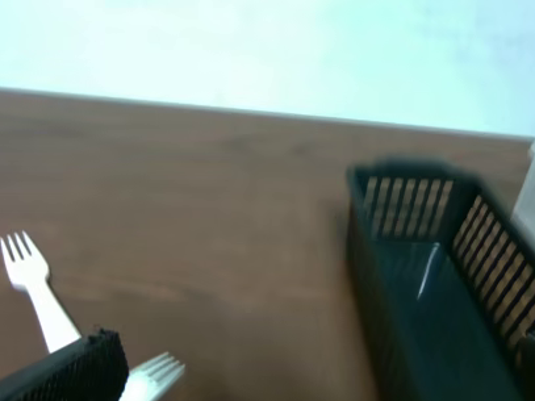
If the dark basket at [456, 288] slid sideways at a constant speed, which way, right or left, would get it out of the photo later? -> Left
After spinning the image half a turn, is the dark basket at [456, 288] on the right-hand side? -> No
